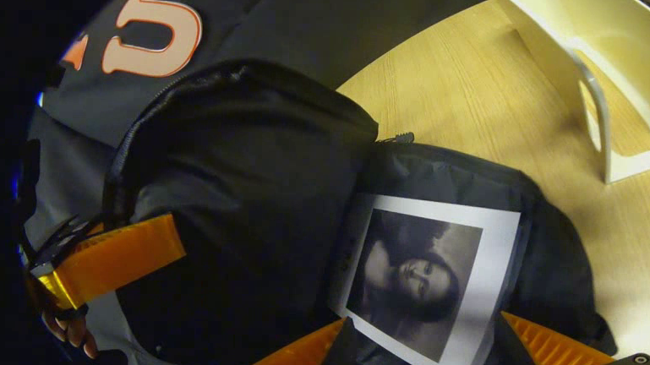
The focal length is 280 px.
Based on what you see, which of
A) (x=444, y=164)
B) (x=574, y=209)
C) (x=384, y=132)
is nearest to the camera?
(x=574, y=209)

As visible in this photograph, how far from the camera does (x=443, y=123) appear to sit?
1.049 feet

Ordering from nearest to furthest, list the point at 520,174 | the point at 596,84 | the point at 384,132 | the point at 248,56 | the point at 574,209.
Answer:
the point at 596,84
the point at 574,209
the point at 520,174
the point at 384,132
the point at 248,56

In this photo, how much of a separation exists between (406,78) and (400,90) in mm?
34

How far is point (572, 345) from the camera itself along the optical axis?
0.179 ft

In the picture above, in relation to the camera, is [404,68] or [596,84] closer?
[596,84]

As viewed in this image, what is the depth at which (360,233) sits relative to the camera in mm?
297

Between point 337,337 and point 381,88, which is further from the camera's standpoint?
point 381,88

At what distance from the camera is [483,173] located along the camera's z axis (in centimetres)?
21.8

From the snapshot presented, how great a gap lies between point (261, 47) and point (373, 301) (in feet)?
1.872

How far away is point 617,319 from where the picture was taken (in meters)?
0.080

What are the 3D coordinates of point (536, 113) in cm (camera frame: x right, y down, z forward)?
(20.8, -9.2, 21.0)

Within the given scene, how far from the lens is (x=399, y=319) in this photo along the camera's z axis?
0.707 feet

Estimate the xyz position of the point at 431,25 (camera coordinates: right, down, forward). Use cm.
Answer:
(18.4, -38.6, 45.3)

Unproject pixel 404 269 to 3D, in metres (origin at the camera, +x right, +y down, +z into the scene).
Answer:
(0.071, 0.091, 0.232)

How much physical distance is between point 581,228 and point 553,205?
0.034 metres

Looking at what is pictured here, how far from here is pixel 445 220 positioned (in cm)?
21.4

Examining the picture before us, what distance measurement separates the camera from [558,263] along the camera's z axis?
13.4 centimetres

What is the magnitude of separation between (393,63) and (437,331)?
52.8 cm

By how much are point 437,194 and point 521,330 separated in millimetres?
171

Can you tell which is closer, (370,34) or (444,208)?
(444,208)

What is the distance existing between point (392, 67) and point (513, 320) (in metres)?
0.530

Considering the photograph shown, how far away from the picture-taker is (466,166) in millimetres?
232
